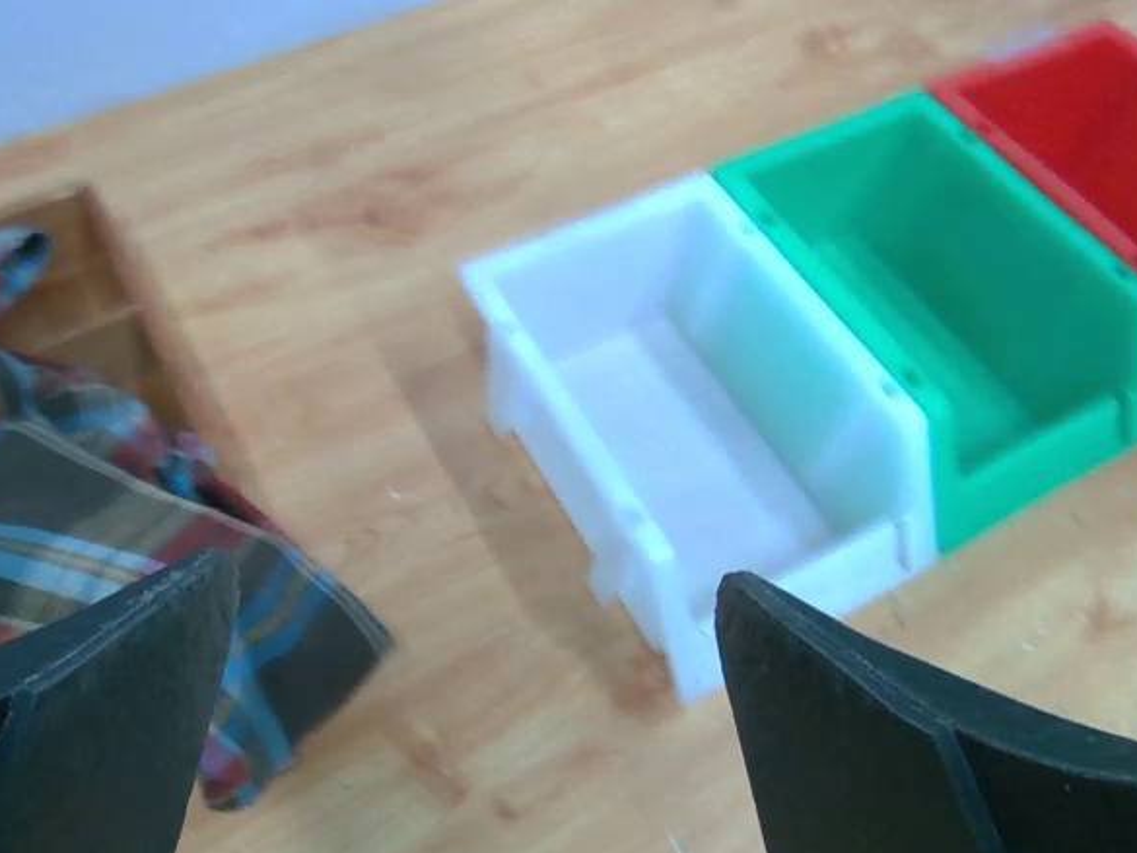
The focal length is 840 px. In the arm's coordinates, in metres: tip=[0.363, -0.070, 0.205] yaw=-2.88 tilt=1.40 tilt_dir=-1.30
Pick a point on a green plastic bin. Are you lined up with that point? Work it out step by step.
Green plastic bin: at (998, 309)
Going straight down, the gripper lands at: (489, 783)
Error right in the image: about 0.231 m
Error up in the image: about 0.205 m
Image right, in the arm's axes = (cos(yaw), sin(yaw)) = (cos(-2.88), sin(-2.88)) = (-0.966, -0.259)
Image up, in the arm's axes = (-sin(yaw), cos(yaw)) = (0.259, -0.966)
Move = error right * image right + error up * image up = 0.231 * (-0.966, -0.259) + 0.205 * (0.259, -0.966) = (-0.170, -0.258) m
Goal = tip + move = (0.363, -0.070) + (-0.170, -0.258) = (0.193, -0.328) m
Length of the move = sqrt((-0.170)^2 + (-0.258)^2) = 0.309 m
Lined up (within 0.02 m)? 0.309 >= 0.02, so no
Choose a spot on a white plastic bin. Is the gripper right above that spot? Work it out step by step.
White plastic bin: at (712, 418)
Going straight down, the gripper lands at: (489, 783)
Error right in the image: about 0.100 m
Error up in the image: about 0.163 m
Image right, in the arm's axes = (cos(yaw), sin(yaw)) = (cos(-2.88), sin(-2.88)) = (-0.966, -0.259)
Image up, in the arm's axes = (-sin(yaw), cos(yaw)) = (0.259, -0.966)
Move = error right * image right + error up * image up = 0.100 * (-0.966, -0.259) + 0.163 * (0.259, -0.966) = (-0.054, -0.183) m
Goal = tip + move = (0.363, -0.070) + (-0.054, -0.183) = (0.309, -0.253) m
Length of the move = sqrt((-0.054)^2 + (-0.183)^2) = 0.191 m
Lined up (within 0.02 m)? 0.191 >= 0.02, so no
